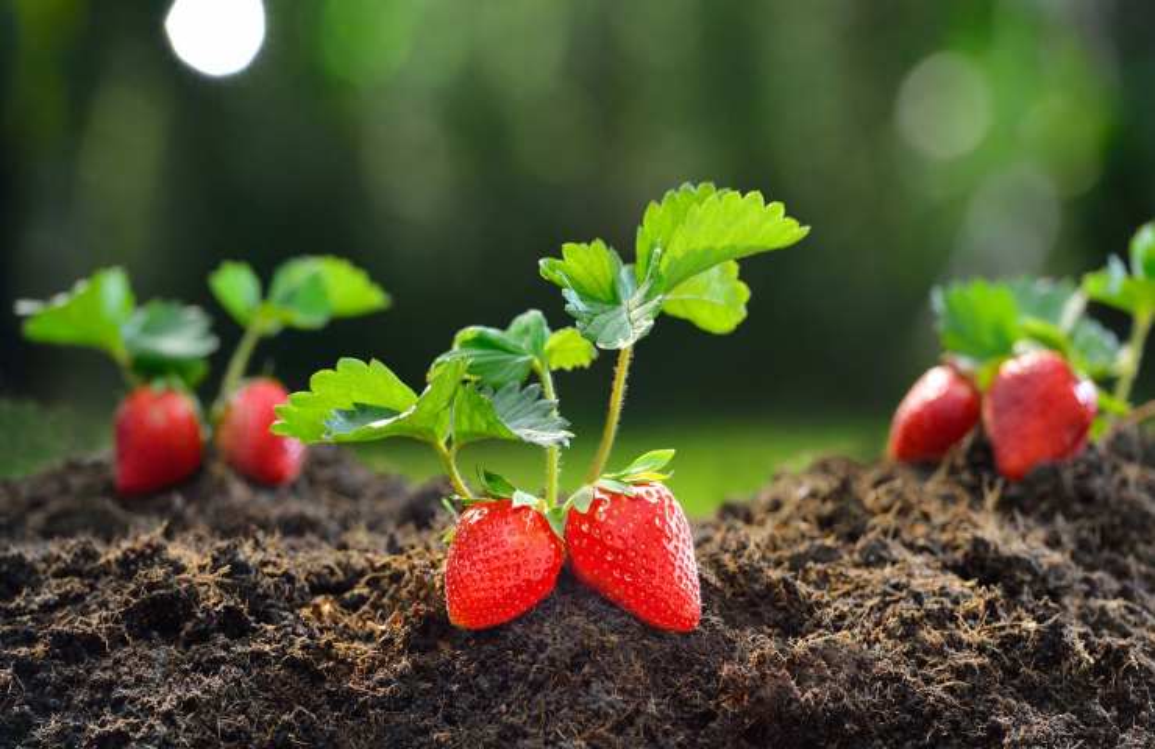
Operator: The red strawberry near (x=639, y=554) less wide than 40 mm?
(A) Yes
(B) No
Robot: (A) Yes
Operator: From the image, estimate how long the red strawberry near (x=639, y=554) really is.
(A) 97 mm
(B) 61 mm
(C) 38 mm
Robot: (C) 38 mm
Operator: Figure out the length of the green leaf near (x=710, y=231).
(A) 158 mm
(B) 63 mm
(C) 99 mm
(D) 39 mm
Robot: (D) 39 mm
